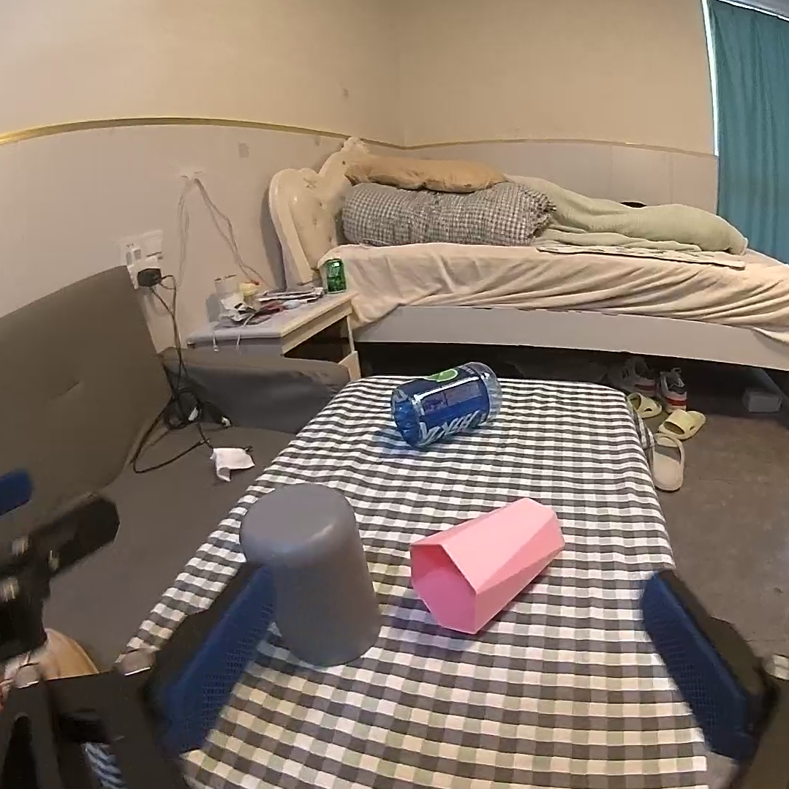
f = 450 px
Could you tell me whether the pink faceted cup would fit into a gap 0.1 m wide? Yes or no?

yes

Can you tell me whether the bed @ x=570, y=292 or the pink faceted cup is closer to the camera?

the pink faceted cup

I'd like the real length of the pink faceted cup, please. Use m.

about 0.106 m

